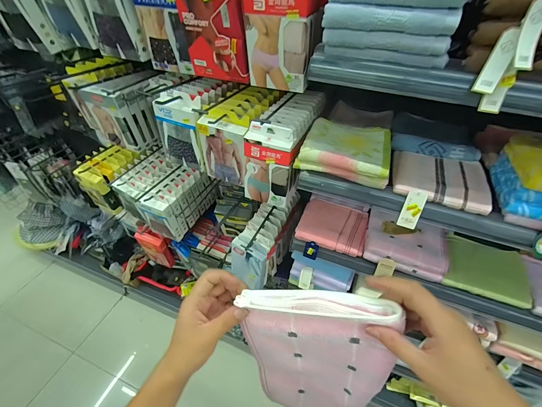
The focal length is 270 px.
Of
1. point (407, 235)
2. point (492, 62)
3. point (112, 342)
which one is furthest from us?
point (112, 342)

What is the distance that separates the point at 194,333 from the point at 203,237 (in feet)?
3.051

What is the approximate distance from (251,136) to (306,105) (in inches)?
7.71

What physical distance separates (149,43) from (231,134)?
286 millimetres

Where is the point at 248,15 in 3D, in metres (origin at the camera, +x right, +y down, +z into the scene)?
(-0.039, -0.322, 0.460)

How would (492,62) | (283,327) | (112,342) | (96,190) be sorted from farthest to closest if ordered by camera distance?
(112,342) → (96,190) → (492,62) → (283,327)

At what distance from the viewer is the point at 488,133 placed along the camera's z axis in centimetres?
70.1

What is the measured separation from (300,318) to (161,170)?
97.2 cm

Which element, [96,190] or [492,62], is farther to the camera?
[96,190]

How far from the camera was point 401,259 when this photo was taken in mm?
683

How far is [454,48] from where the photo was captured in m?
0.440

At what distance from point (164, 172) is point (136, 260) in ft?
2.582

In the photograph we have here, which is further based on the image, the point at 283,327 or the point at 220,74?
the point at 220,74

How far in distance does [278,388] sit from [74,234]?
5.968ft

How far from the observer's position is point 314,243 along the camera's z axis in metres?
0.763

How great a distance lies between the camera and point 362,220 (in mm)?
813

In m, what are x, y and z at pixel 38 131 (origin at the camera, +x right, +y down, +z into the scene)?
(-1.133, -0.351, 1.304)

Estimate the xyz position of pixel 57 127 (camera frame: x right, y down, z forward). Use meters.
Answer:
(-1.064, -0.379, 1.335)

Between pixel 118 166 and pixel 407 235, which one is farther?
pixel 118 166

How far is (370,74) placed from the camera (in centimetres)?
43.4

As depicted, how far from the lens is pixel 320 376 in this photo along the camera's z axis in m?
0.368

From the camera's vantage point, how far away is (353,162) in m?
0.557

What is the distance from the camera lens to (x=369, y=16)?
1.247 ft
